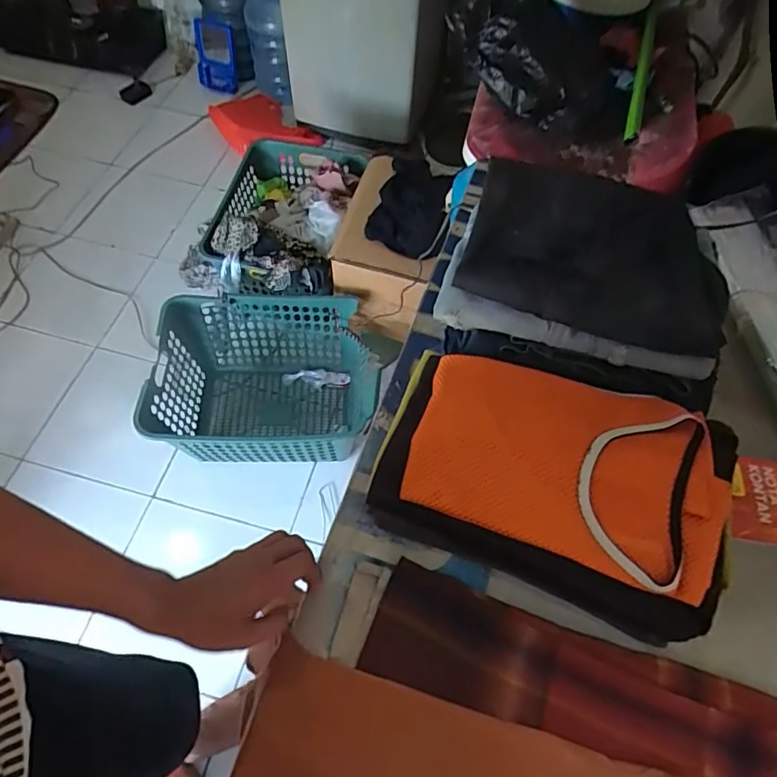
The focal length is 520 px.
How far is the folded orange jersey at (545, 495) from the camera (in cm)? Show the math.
Edges: (424, 416), (727, 522)
Actual size ≈ 32.4 cm
Apparent size = √((727 − 424)² + (522 − 416)²) = 321 px
Depth = focal length × actual size / apparent size = 520 × 32.4 / 321 = 52.5 cm
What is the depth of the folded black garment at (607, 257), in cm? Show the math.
Edges: (472, 226), (727, 288)
Actual size ≈ 28.2 cm
Apparent size = √((727 − 472)² + (288 − 226)²) = 262 px
Depth = focal length × actual size / apparent size = 520 × 28.2 / 262 = 56.0 cm
